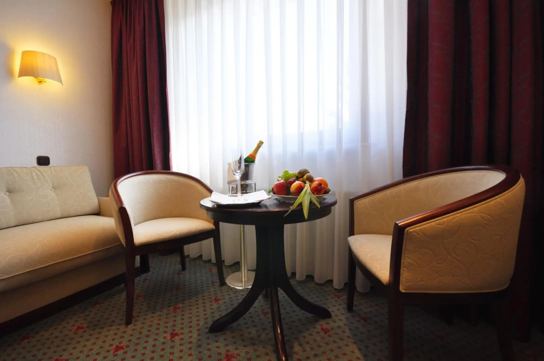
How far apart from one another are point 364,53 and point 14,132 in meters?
2.88

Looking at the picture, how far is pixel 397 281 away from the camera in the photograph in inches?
36.3

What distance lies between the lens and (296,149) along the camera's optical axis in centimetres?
199

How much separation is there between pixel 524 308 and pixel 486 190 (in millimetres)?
845

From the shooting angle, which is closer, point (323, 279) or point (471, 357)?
point (471, 357)

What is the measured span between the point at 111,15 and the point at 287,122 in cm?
256

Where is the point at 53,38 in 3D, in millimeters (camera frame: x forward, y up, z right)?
(2453, 1345, -2068)

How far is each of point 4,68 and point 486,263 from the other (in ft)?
11.3

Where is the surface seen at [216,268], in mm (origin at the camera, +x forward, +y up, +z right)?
(2287, -775, -493)

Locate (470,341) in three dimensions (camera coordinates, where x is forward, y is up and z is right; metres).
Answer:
(1.26, -0.78, 0.97)

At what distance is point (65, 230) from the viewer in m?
1.59

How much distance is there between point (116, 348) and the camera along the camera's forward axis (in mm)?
1265

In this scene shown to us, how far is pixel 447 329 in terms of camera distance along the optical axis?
136cm

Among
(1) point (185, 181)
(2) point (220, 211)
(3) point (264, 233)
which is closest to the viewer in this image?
(2) point (220, 211)

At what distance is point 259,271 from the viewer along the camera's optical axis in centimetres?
144

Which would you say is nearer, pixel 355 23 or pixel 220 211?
pixel 220 211

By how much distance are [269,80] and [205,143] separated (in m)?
0.82

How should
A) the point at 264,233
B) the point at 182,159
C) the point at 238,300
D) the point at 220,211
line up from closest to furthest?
the point at 220,211 → the point at 264,233 → the point at 238,300 → the point at 182,159

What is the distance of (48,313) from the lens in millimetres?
1469

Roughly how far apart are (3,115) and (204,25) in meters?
1.85

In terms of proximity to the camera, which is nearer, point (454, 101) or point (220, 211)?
point (220, 211)

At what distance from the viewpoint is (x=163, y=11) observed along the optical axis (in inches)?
98.3

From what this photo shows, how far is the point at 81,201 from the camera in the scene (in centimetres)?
212
